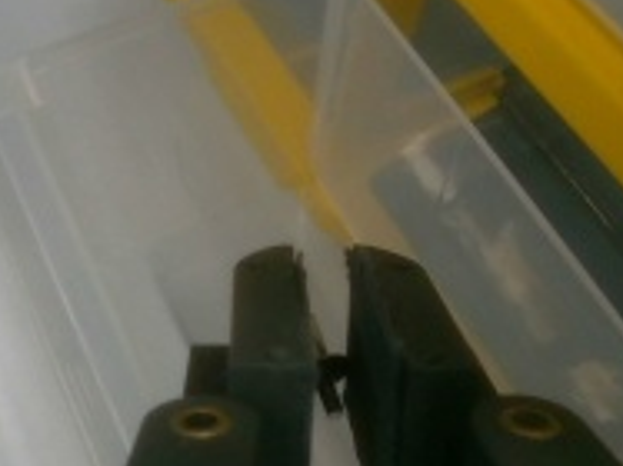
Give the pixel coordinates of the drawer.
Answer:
(84, 141)

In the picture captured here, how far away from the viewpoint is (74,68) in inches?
4.93

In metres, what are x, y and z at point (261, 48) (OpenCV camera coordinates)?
(-0.011, -0.038, 0.152)

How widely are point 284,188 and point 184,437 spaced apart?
16.3 centimetres

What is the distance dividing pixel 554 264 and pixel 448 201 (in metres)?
0.03

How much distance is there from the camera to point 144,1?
0.27 meters

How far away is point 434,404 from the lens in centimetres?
7.7

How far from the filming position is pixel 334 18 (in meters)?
0.15

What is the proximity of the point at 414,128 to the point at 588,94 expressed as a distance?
4.0cm

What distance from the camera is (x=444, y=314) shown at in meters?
0.09

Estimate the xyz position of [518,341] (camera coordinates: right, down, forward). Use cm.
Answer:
(3.9, 2.1, 14.2)

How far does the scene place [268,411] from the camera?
0.252 feet

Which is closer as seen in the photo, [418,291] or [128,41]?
[418,291]

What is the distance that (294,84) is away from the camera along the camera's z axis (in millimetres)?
171

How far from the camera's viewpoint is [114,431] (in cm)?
19.5

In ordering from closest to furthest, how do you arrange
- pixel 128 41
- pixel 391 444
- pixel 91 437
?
pixel 391 444, pixel 128 41, pixel 91 437

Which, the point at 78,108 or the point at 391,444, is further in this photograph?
the point at 78,108

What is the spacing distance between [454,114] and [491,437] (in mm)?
76
